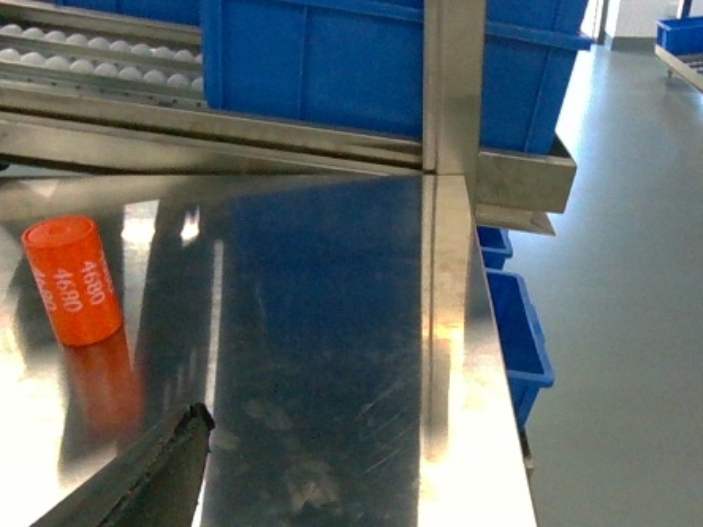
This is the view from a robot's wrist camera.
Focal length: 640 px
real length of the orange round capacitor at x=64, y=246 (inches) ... 3.6
